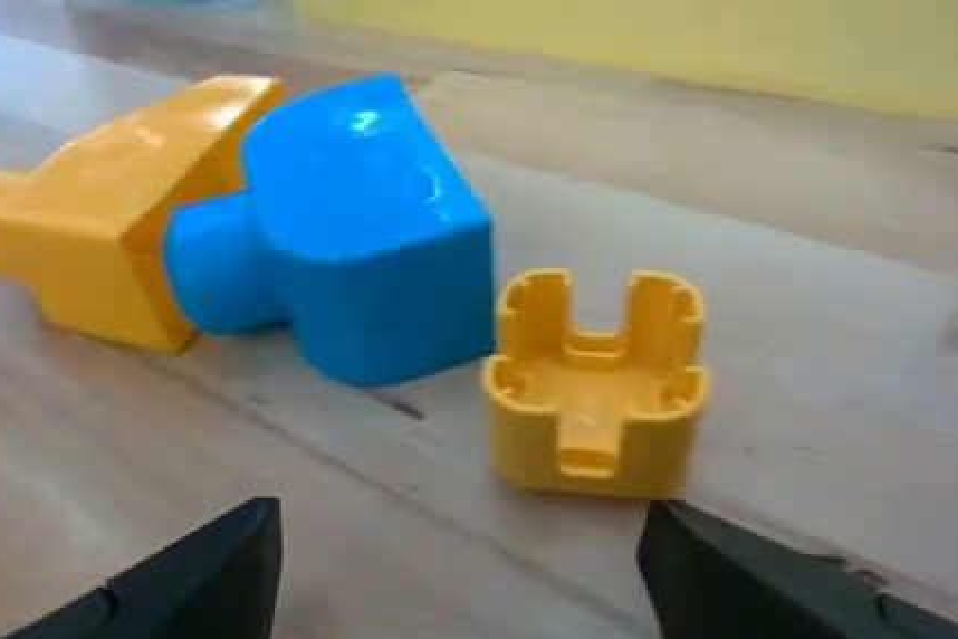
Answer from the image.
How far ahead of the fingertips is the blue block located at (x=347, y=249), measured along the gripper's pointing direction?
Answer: 15 millimetres
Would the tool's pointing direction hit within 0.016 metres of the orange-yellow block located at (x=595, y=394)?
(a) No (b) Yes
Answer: (a) No
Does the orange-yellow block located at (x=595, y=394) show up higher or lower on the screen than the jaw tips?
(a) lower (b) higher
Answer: (b) higher
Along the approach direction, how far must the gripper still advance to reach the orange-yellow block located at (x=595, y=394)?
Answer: 11 millimetres
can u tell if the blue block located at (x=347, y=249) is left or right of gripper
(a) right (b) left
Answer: (b) left
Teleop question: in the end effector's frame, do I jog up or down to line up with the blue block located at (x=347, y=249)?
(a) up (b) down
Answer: (a) up
